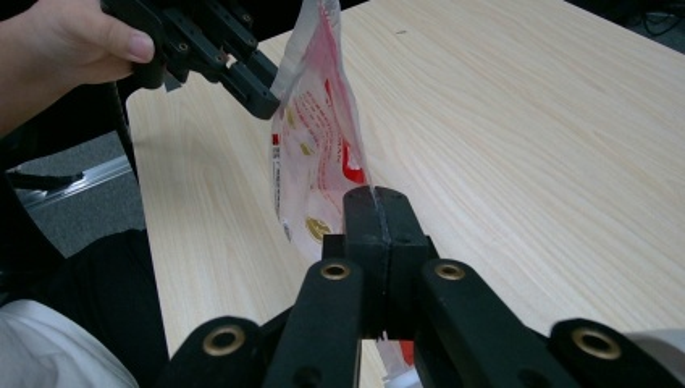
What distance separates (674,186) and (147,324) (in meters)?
0.505

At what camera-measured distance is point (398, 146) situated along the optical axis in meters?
0.362

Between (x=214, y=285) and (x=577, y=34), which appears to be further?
(x=577, y=34)

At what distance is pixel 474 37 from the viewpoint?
1.497 ft

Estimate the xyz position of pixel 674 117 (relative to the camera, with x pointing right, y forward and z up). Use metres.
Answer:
(0.324, 0.340, 0.074)

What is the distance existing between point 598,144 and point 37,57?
482 mm

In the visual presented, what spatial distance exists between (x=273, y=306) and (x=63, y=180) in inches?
52.21

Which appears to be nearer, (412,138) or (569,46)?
(412,138)

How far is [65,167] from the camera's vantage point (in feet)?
4.178

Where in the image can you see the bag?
(315, 122)

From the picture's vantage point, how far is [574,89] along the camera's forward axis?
0.379 meters

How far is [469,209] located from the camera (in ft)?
1.011

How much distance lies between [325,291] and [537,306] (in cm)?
24.7

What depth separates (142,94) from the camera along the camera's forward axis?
0.477m

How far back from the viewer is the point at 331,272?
7.2cm

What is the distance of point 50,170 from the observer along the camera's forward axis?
4.166ft

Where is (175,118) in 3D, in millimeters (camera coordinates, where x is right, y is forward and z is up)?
(-208, 437, 93)

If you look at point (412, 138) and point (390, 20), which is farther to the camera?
point (390, 20)
